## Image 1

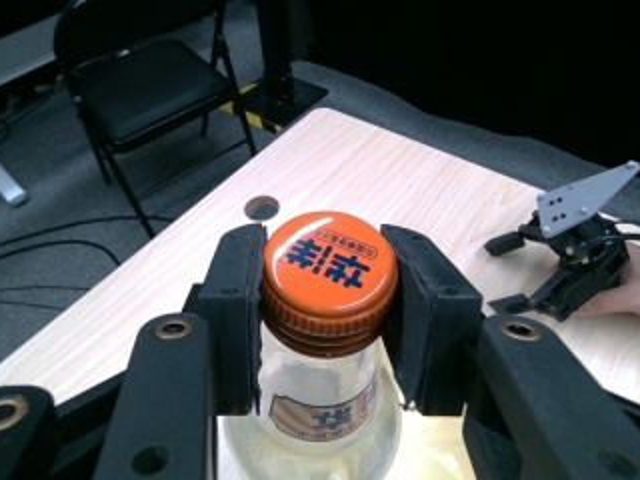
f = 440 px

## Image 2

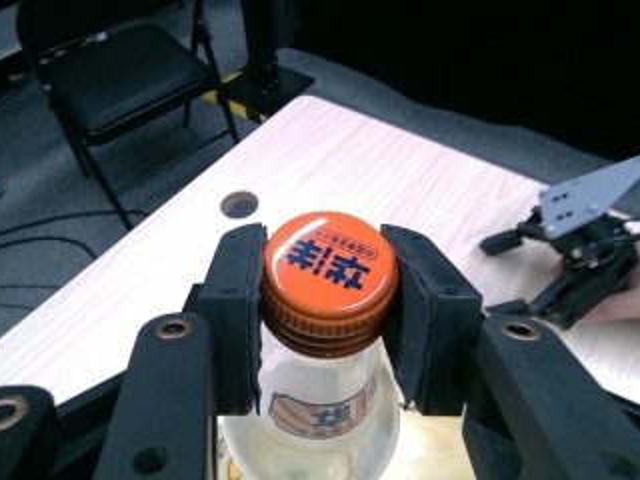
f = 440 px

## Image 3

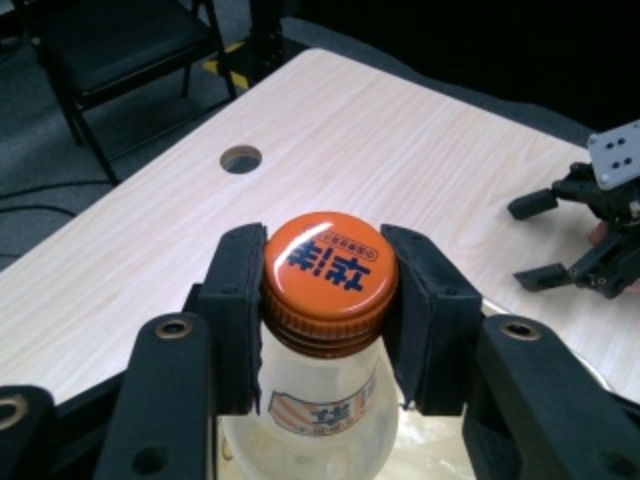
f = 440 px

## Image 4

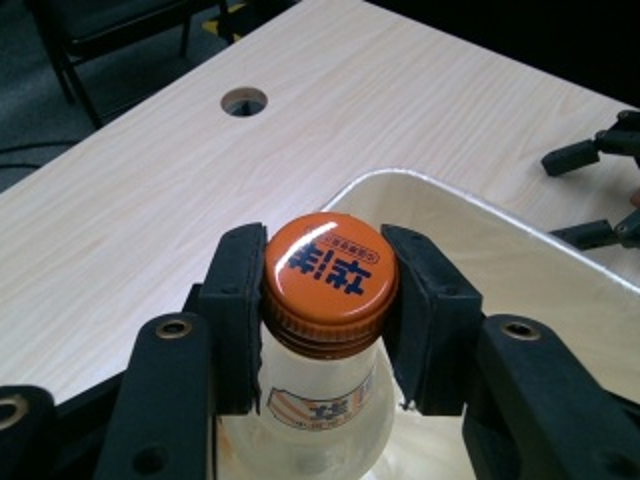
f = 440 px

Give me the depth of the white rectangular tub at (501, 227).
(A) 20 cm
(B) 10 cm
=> A
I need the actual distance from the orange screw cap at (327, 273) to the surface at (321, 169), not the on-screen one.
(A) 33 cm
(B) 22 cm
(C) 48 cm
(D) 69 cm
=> A
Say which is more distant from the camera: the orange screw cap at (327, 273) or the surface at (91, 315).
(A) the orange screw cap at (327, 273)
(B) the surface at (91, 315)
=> B
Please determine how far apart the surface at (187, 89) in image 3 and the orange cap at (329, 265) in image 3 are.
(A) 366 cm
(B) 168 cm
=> B
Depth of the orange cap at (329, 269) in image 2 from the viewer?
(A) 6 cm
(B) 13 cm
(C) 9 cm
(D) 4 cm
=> C
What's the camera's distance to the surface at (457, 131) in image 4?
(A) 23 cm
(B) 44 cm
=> B
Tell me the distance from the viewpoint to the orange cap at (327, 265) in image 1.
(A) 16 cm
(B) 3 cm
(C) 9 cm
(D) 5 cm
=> C
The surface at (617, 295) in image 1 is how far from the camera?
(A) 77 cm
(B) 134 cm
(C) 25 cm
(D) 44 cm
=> D
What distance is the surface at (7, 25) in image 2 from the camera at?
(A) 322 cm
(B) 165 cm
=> B
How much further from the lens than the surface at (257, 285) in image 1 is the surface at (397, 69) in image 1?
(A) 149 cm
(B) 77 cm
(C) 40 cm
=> A
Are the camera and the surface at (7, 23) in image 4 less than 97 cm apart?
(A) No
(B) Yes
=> A
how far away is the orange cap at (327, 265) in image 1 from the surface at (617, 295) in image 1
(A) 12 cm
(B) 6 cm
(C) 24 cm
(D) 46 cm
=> D
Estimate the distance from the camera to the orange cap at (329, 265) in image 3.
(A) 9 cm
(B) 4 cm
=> A
